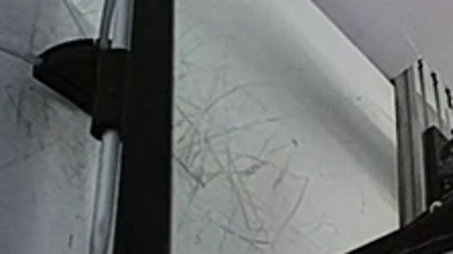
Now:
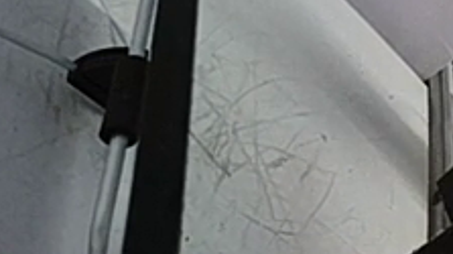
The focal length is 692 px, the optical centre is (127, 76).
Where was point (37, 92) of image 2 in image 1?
[7, 107]
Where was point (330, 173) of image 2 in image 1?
[302, 178]
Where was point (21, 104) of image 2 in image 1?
out of view
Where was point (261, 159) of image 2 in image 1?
[234, 167]
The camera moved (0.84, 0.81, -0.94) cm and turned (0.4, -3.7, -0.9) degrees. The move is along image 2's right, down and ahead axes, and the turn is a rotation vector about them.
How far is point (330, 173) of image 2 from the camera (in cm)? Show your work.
In image 1: (302, 178)
Lens distortion: too large to triangulate
Estimated depth ≈ 47.1 cm
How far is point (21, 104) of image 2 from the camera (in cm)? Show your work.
In image 1: out of view, so can't triangulate
Estimated depth ≈ 33.8 cm
